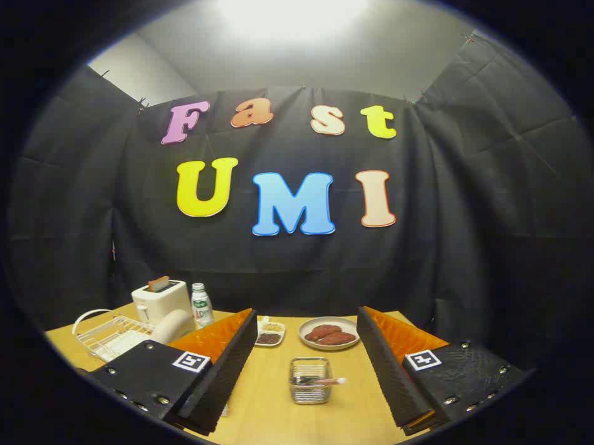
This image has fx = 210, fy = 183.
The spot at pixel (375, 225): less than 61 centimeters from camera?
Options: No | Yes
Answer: No
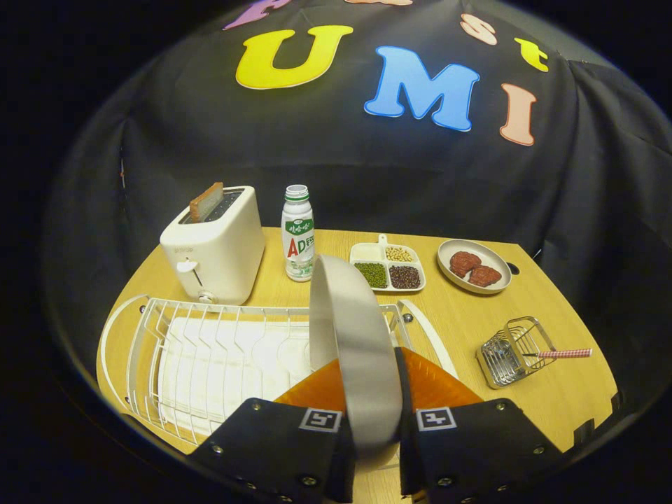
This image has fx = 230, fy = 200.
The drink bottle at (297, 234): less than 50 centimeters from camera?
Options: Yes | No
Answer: Yes
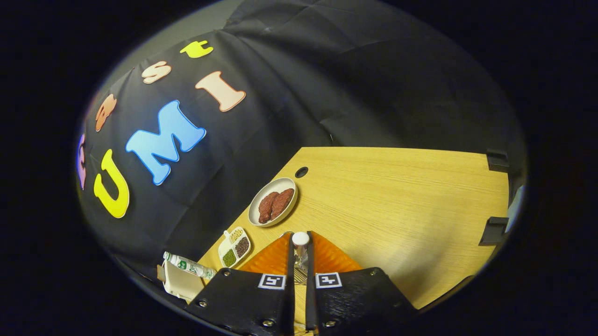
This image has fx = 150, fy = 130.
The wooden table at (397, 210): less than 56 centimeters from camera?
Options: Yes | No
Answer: Yes
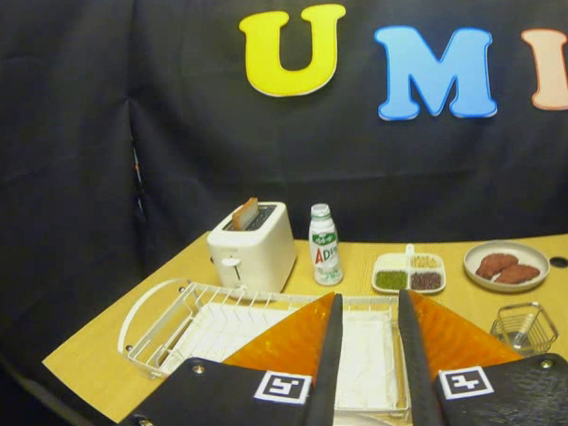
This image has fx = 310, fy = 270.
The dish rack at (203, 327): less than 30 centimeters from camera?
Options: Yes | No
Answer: No
